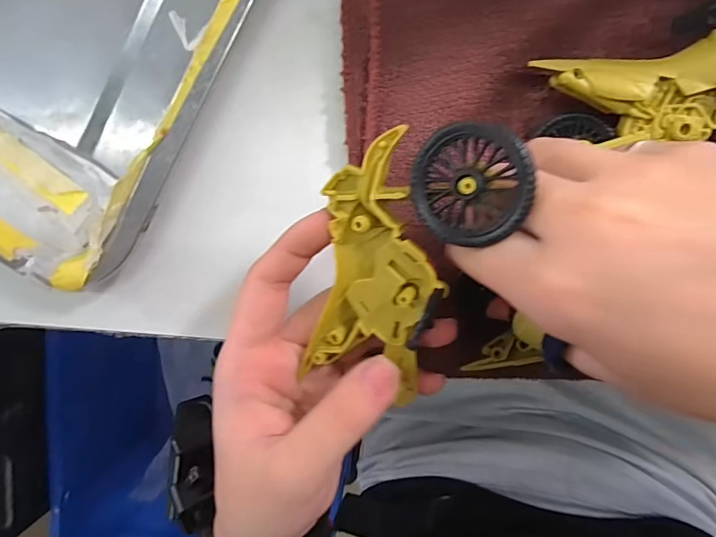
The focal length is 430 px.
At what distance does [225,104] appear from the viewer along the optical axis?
8.17 inches

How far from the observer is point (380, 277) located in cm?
15.8

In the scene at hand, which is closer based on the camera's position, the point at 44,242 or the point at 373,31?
the point at 373,31

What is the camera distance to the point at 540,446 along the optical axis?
1.069 ft

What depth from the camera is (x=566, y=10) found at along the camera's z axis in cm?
18.0

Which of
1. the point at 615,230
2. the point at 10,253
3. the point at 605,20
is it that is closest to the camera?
the point at 615,230

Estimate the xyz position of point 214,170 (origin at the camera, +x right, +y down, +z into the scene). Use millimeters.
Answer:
(-71, -49, 221)

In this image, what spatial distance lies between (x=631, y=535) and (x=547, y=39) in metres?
0.320

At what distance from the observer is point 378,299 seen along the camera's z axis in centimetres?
16.1

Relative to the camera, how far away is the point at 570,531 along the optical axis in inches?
11.63

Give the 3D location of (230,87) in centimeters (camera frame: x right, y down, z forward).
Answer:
(-5.9, -8.5, 20.5)

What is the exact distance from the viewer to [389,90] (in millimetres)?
197

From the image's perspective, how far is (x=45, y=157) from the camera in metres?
0.227

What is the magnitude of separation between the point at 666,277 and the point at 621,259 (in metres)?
0.011

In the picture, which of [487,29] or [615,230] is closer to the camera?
[615,230]

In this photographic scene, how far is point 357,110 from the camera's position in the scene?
20.0cm

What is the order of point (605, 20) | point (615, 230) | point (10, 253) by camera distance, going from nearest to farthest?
1. point (615, 230)
2. point (605, 20)
3. point (10, 253)

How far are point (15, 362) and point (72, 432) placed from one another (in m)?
0.140

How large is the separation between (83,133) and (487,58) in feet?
0.655

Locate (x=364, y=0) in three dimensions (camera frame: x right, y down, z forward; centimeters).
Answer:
(0.3, -11.5, 18.7)

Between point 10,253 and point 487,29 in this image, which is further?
point 10,253

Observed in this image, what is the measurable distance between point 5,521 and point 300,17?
0.695 m

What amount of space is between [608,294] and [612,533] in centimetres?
27.7
